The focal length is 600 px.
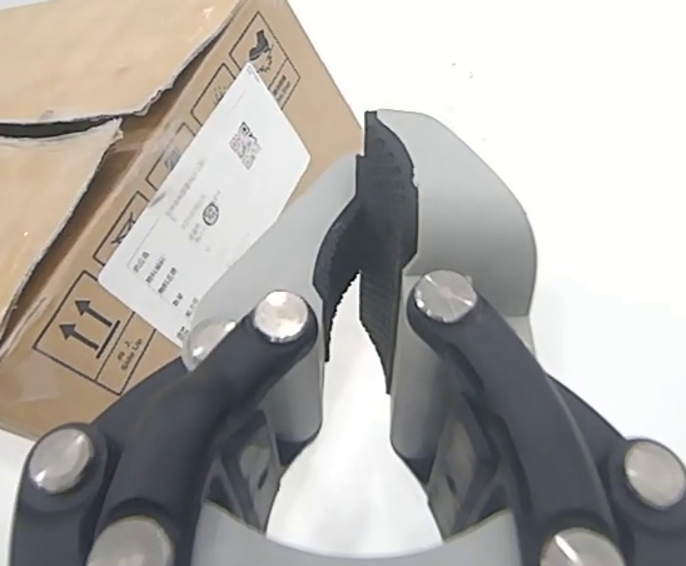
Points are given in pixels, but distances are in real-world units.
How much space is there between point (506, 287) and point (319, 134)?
0.271 meters

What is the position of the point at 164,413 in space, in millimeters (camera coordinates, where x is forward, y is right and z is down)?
(76, -21, 15)

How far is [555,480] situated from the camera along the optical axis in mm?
69

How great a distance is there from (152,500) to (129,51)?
0.915ft

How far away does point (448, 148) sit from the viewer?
10.5 centimetres

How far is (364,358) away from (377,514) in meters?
0.077

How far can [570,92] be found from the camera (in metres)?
0.371

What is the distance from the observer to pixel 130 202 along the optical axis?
250 mm

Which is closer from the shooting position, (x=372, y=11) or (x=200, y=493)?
(x=200, y=493)

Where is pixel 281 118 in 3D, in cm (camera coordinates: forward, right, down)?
(31.9, -3.6, -8.8)

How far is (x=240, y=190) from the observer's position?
30.4 centimetres

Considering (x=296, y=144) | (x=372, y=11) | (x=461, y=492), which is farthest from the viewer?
(x=372, y=11)

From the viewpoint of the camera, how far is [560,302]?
0.310 metres

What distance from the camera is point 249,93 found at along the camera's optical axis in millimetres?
296

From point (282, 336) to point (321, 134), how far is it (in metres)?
0.285

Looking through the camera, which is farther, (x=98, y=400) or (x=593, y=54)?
(x=593, y=54)

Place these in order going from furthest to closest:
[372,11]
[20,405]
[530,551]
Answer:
[372,11] > [20,405] > [530,551]

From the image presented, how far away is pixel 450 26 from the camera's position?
0.453 meters

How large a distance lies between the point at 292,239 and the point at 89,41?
0.928 feet

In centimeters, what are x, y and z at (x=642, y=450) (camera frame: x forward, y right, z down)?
(7.4, 3.5, 2.0)

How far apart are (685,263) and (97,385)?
0.274 m

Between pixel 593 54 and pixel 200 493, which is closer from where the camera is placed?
pixel 200 493

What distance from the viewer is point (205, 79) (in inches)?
10.66
